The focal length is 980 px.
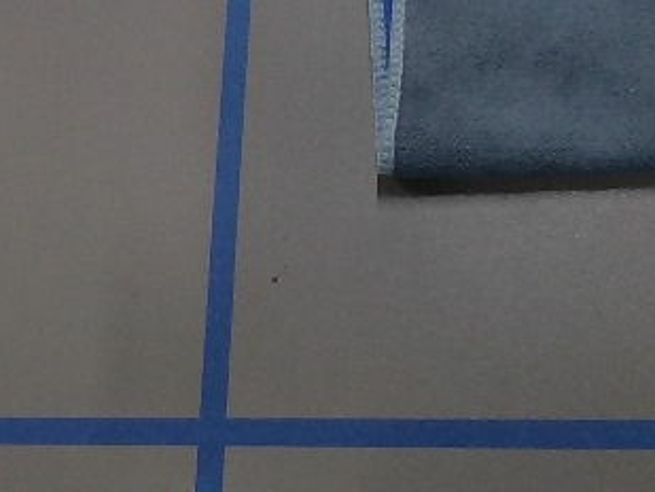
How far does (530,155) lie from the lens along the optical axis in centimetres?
35.5

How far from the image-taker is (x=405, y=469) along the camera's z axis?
338 mm

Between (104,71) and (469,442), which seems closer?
(469,442)

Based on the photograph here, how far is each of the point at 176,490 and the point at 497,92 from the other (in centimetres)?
18.5

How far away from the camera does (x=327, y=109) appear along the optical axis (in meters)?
0.383

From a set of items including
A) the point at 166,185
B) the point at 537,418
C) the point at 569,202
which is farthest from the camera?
the point at 166,185

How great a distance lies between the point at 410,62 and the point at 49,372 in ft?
0.585

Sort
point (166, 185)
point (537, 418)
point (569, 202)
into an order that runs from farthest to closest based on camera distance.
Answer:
point (166, 185) > point (569, 202) > point (537, 418)

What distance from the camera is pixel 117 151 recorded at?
15.37 inches

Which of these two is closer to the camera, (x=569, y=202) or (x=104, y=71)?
(x=569, y=202)

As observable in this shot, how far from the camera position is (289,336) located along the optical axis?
14.09 inches

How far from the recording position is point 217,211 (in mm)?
377

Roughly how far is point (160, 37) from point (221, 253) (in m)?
0.098

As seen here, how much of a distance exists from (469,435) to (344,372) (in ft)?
0.162

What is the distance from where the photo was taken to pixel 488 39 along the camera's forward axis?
0.370 metres

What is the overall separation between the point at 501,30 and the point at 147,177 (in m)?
0.146

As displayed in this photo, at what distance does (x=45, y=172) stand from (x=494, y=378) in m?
0.194

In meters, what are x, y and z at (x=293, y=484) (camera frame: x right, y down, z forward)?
(-0.012, 0.084, 0.342)

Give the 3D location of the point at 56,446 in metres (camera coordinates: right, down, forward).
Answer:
(-0.100, 0.074, 0.357)

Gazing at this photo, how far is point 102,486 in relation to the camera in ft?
1.151

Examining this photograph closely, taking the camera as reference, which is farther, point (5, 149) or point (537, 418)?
point (5, 149)

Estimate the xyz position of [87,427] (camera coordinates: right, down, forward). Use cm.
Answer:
(-8.9, 6.7, 35.8)

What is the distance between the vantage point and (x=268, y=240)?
1.215ft
